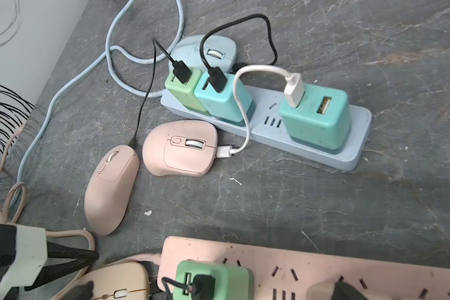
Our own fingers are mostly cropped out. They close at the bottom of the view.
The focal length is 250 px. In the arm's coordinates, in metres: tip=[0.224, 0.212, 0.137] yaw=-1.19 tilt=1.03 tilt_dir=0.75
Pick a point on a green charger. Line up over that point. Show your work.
Green charger: at (213, 289)
Going straight down, the gripper lands at: (291, 292)
Error right in the picture ≈ -0.032 m
Error up in the picture ≈ 0.001 m
Picture right, in the arm's axes = (cos(yaw), sin(yaw)) = (cos(-1.19), sin(-1.19)) = (0.372, -0.928)
Picture up, in the arm's axes = (-sin(yaw), cos(yaw)) = (0.928, 0.372)
Move = error right × picture right + error up × picture up = -0.032 × (0.372, -0.928) + 0.001 × (0.928, 0.372) = (-0.011, 0.030) m
New position = tip + move = (0.224, 0.212) + (-0.011, 0.030) = (0.213, 0.242) m
Distance to move = √((-0.011)² + 0.030²) = 0.032 m
Lined up already (within 0.02 m)? 0.032 ≥ 0.02, so no
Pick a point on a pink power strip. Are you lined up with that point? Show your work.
Pink power strip: at (289, 268)
Going straight down, the gripper lands at: (291, 292)
Error right in the picture ≈ 0.000 m
Error up in the picture ≈ 0.014 m
Picture right, in the arm's axes = (cos(yaw), sin(yaw)) = (cos(-1.19), sin(-1.19)) = (0.372, -0.928)
Picture up, in the arm's axes = (-sin(yaw), cos(yaw)) = (0.928, 0.372)
Move = error right × picture right + error up × picture up = 0.000 × (0.372, -0.928) + 0.014 × (0.928, 0.372) = (0.013, 0.005) m
New position = tip + move = (0.224, 0.212) + (0.013, 0.005) = (0.237, 0.217) m
Distance to move = √(0.013² + 0.005²) = 0.014 m
Lined up (within 0.02 m)? 0.014 < 0.02, so yes
